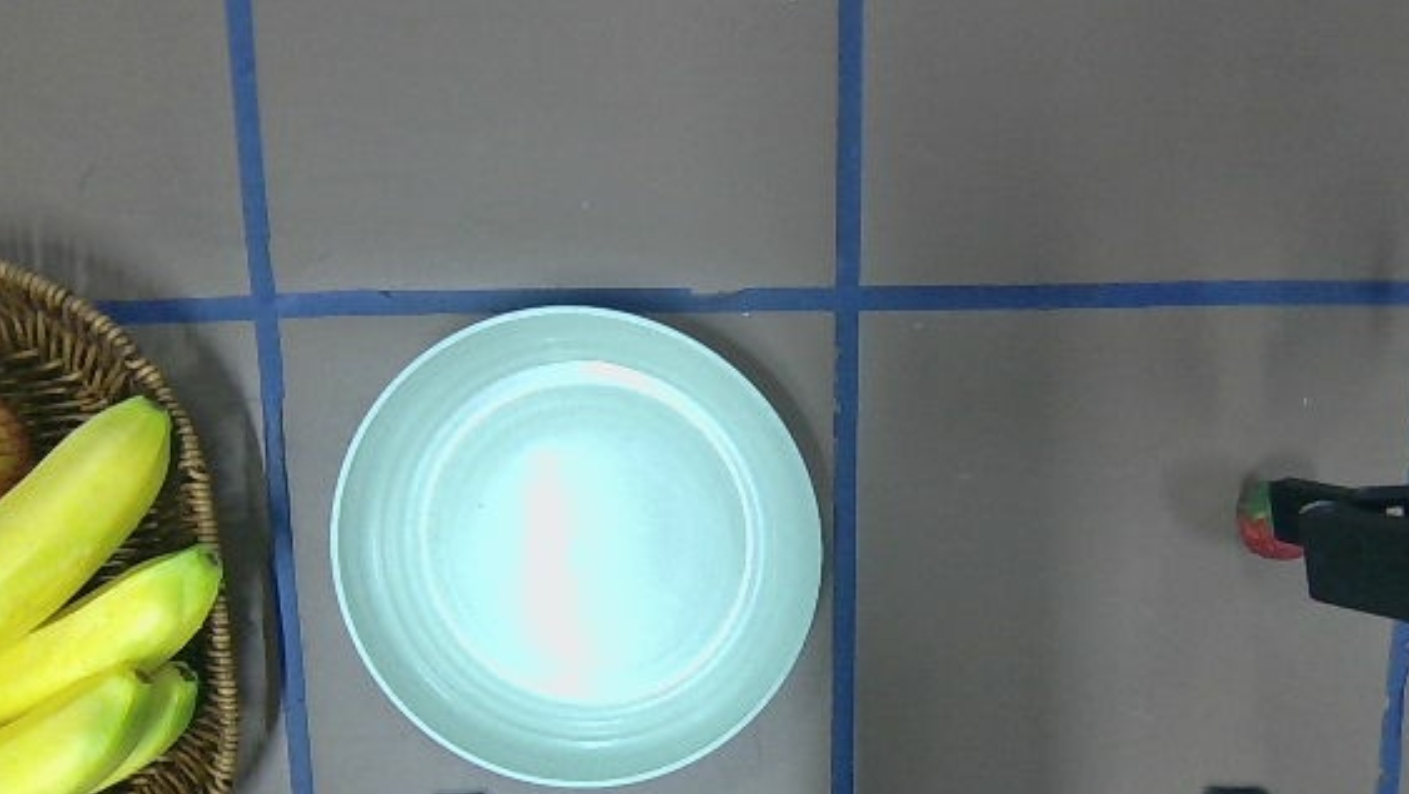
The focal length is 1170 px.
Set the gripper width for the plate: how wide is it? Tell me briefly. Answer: roughly 19.8 cm
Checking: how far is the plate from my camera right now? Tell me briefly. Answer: 49.1 cm or so.
